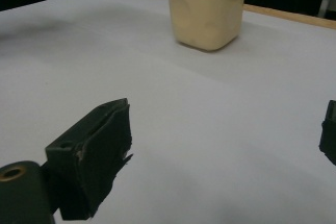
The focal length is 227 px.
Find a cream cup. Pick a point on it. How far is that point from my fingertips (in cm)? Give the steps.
Where the fingertips would meet: pixel (220, 112), depth ≈ 11.2 cm
Cream cup: pixel (206, 7), depth ≈ 26.6 cm
Ahead = object depth − fingertip depth = 26.6 − 11.2 = 15.4 cm
Right of the fingertips ≈ -0.4 cm
Down from the fingertips ≈ -11.4 cm
Distance = √(ahead² + right² + down²) = √(15.4² + (-0.4)² + (-11.4)²) = 19.2 cm
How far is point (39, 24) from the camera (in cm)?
40.9
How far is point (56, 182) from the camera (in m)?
0.06
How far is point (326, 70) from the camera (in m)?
0.27
